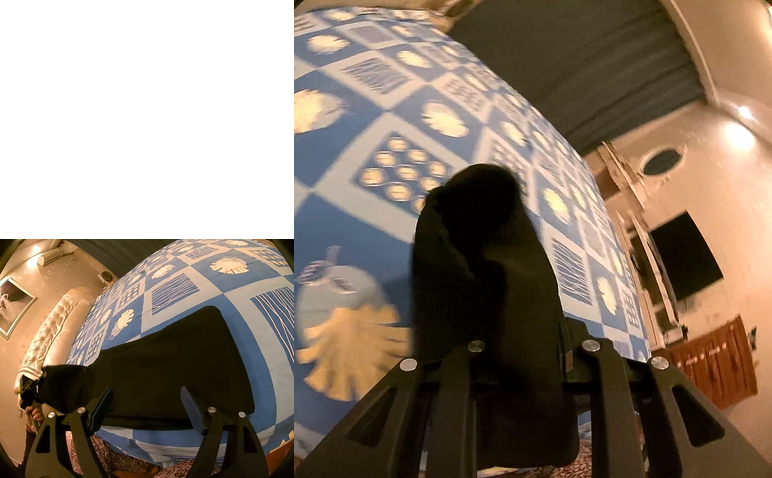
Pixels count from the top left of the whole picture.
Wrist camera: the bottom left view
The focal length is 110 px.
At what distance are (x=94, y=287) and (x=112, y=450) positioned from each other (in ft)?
9.069

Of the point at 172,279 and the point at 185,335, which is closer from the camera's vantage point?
the point at 185,335

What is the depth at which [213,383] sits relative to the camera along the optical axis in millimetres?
120

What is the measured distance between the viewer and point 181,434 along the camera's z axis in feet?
0.411

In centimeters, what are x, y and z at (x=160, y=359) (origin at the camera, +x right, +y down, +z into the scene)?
(2.2, 0.3, 18.7)

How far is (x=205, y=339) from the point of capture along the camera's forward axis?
14.7 cm

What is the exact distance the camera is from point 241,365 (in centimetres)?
10.6

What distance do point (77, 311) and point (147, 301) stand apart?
4.884 feet

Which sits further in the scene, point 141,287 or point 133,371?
point 141,287

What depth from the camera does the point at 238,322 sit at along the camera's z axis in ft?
0.440

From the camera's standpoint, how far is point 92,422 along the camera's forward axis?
64 millimetres

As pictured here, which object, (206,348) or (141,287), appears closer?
(206,348)

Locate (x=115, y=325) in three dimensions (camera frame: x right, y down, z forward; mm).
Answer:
(-133, -135, 454)

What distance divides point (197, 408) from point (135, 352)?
0.577ft

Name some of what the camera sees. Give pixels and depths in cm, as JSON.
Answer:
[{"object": "blue-and-white patterned bedspread", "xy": [184, 285], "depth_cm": 26.9}, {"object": "black pants", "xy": [174, 364], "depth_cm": 16.7}, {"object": "padded headboard", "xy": [55, 327], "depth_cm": 107.3}]

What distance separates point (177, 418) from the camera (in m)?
0.128

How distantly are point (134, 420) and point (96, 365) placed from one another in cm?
23.7

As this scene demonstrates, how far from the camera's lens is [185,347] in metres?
0.165
